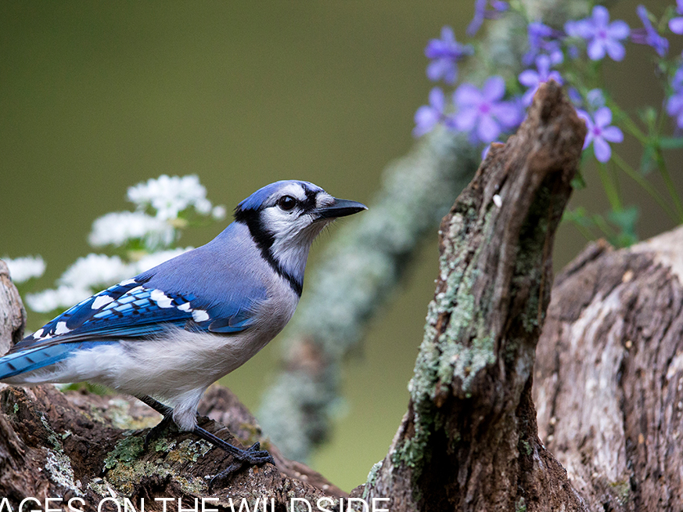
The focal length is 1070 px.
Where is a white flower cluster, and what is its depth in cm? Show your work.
Position in the image: (124, 232)
Edge pixels: (35, 311), (202, 185)
Size in the image = sqrt((202 - 35)^2 + (311 - 185)^2) = 209 px
Physical size: about 11.0 cm
Depth = focal length * physical size / size in the image = 1070 * 11.0 / 209 = 56.3 cm
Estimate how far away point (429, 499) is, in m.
0.406
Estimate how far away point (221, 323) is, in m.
0.482
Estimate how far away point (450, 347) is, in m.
0.380
